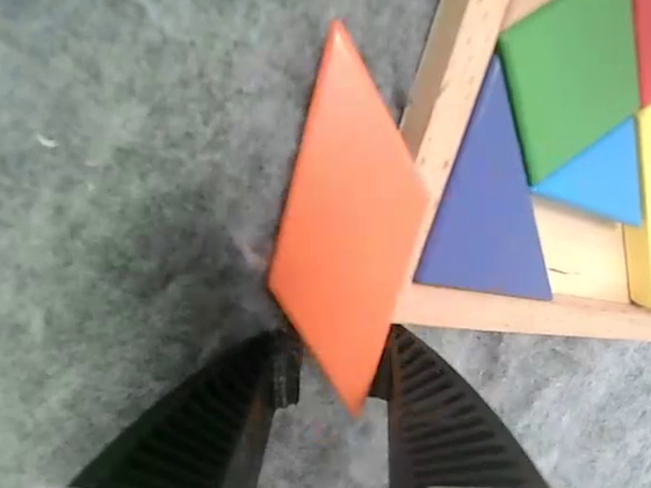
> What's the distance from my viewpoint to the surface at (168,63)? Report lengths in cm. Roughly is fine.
About 8cm from the camera.
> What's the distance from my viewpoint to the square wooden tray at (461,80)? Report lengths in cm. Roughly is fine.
About 10cm from the camera.
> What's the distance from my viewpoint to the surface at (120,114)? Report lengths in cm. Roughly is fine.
About 8cm from the camera.
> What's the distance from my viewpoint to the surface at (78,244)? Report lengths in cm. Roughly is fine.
About 9cm from the camera.
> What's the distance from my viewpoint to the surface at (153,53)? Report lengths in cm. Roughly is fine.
About 8cm from the camera.
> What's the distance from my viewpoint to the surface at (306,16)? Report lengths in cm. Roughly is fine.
About 9cm from the camera.
